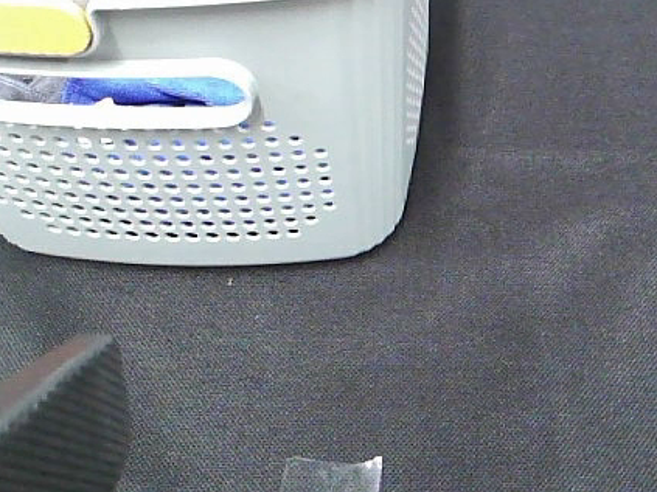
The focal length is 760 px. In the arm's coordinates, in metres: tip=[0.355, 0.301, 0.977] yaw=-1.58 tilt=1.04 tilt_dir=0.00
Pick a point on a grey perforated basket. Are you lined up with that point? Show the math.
Grey perforated basket: pixel (294, 174)
Going straight down, the gripper lands: below the image
Offset right in the image ≈ -0.064 m
Offset up in the image ≈ 0.179 m
Image right, in the arm's axes = (cos(yaw), sin(yaw)) = (cos(-1.58), sin(-1.58)) = (-0.009, -1.000)
Image up, in the arm's axes = (-sin(yaw), cos(yaw)) = (1.000, -0.009)
Move = offset right × image right + offset up × image up = -0.064 × (-0.009, -1.000) + 0.179 × (1.000, -0.009) = (0.180, 0.062) m
New position = tip + move = (0.355, 0.301) + (0.180, 0.062) = (0.535, 0.363) m
Length of the move = √(0.180² + 0.062²) = 0.190 m
Lined up (within 0.02 m)? 0.190 ≥ 0.02, so no
